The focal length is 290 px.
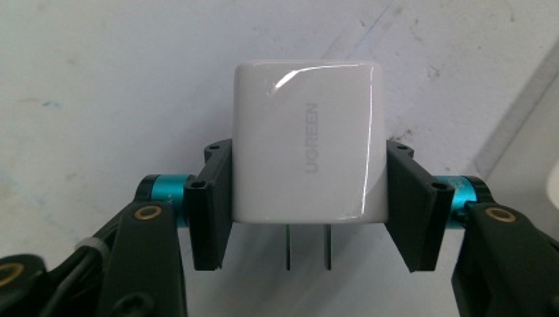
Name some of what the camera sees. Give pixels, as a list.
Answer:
- white UGREEN charger (306, 152)

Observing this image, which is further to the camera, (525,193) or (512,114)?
(512,114)

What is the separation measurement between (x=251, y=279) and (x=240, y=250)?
1.2 cm

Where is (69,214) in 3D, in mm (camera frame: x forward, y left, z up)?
(119, 88, -23)

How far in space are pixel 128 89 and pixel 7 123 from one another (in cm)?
5.4

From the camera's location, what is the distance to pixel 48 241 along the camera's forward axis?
11.7cm

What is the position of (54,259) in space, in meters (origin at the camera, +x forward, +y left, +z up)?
(0.116, 0.092, -0.041)

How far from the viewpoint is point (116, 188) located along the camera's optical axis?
0.395 ft

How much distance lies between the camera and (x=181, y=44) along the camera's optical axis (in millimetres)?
130

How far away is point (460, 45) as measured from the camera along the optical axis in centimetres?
13.2

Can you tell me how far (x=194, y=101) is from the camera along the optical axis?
0.126m

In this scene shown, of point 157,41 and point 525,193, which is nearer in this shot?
point 525,193

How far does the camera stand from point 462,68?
13.0 cm

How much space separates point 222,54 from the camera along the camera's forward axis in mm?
130

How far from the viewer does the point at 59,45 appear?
0.426 feet

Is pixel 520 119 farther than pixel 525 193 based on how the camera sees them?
Yes

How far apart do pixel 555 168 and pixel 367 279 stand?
75mm

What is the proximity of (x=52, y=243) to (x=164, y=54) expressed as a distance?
0.093 m
